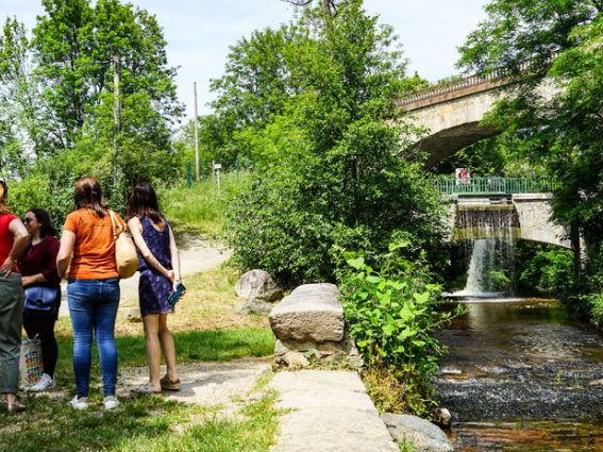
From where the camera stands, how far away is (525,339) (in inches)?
492

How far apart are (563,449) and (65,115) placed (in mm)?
25567

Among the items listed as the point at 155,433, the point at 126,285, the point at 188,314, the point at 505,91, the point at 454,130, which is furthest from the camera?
the point at 454,130

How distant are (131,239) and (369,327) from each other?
7.87 ft

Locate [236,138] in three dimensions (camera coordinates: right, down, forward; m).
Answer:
(-3.67, -4.93, 33.98)

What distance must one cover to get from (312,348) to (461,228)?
722 inches

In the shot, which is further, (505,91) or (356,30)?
(505,91)

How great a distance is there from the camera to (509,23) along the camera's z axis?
55.5ft

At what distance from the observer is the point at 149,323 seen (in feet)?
17.0

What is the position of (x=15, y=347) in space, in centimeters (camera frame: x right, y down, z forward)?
(-227, 96, 475)

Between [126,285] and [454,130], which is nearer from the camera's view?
[126,285]

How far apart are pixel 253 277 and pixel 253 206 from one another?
2.57 m

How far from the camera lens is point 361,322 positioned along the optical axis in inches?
233

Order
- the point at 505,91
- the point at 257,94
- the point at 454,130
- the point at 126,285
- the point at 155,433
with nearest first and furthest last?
the point at 155,433 < the point at 126,285 < the point at 505,91 < the point at 454,130 < the point at 257,94

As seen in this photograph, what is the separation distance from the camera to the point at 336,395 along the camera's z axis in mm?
4637

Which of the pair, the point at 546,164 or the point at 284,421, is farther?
the point at 546,164

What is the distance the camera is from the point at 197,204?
86.0 feet

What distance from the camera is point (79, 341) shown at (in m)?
4.62

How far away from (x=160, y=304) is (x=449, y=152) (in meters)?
23.6

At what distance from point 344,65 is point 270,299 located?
17.4ft

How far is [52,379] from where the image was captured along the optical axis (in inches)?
226

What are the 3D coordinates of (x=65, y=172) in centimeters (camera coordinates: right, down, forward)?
(-836, -188, 2106)

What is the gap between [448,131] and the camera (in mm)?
23527
